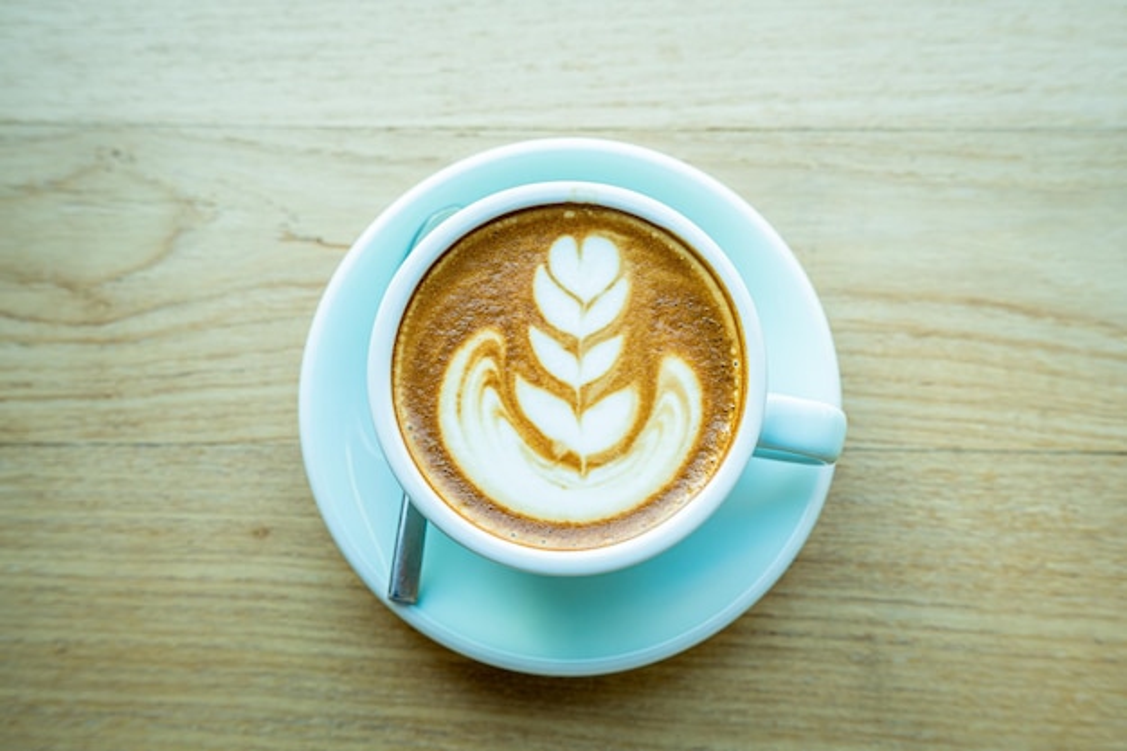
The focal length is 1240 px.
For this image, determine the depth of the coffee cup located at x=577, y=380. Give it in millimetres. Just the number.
336
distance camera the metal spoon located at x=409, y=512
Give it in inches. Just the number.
13.6
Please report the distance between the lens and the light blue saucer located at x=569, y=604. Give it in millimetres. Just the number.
355
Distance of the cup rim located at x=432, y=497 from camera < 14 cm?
no
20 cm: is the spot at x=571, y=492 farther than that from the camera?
yes
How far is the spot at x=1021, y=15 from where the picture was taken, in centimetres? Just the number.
40.9
